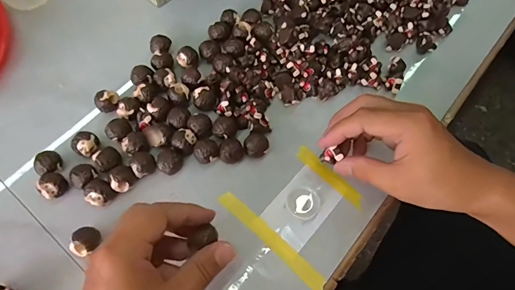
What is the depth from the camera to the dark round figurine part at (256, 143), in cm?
35.9
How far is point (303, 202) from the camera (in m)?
0.33
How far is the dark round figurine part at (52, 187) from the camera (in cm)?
33.7
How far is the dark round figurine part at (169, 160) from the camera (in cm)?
34.9
